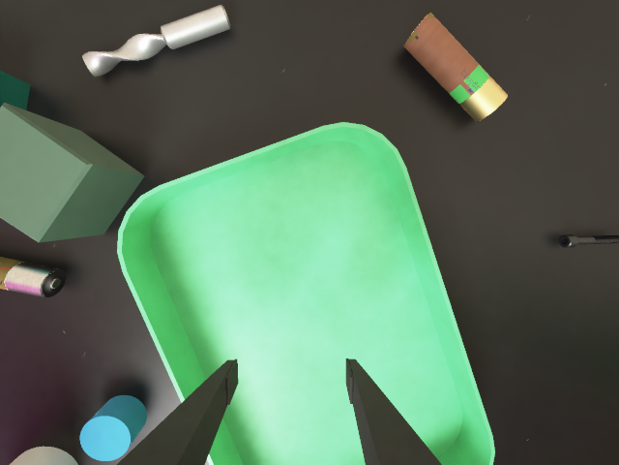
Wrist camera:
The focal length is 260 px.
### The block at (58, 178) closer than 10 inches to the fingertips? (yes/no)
yes

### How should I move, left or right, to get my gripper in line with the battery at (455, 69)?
right

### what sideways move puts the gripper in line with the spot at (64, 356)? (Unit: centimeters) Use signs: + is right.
-15.9

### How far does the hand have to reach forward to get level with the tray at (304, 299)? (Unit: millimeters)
40

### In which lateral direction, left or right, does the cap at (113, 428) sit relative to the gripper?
left

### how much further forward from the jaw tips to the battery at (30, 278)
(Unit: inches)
0.7

